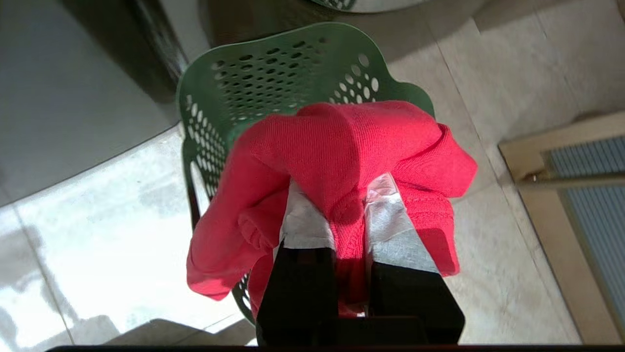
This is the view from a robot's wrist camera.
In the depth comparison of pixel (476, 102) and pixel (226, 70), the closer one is pixel (226, 70).
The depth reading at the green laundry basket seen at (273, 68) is 47.4cm.
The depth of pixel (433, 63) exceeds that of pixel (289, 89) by 29.7cm.
